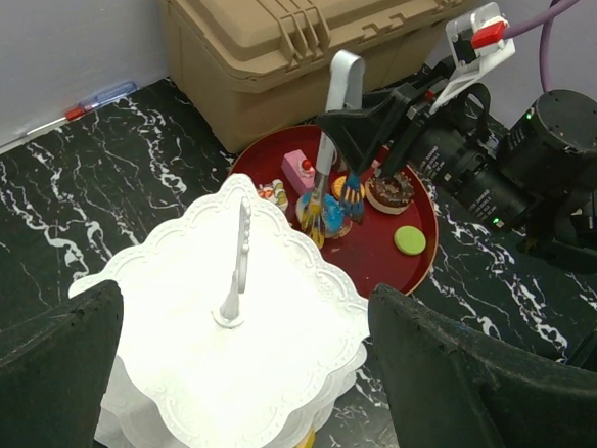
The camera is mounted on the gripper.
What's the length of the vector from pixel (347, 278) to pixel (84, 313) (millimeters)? 211 millimeters
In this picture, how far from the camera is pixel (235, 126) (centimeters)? 59.7 centimeters
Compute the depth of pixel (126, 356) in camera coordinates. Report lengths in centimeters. 24.5 centimeters
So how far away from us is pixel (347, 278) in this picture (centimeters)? 30.0 centimeters
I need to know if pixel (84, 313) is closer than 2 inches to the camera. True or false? false
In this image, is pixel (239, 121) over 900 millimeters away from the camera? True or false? false
